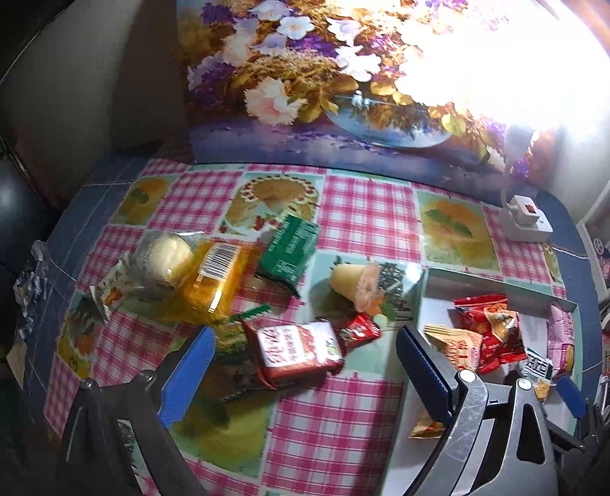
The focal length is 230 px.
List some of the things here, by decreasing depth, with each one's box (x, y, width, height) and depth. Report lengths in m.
- green snack package: [255, 215, 66, 83]; 0.220 m
- red snack package: [338, 313, 44, 38]; 0.195 m
- yellow snack package: [159, 241, 92, 83]; 0.183 m
- red snack package: [242, 321, 103, 69]; 0.160 m
- yellow snack package: [424, 324, 59, 48]; 0.145 m

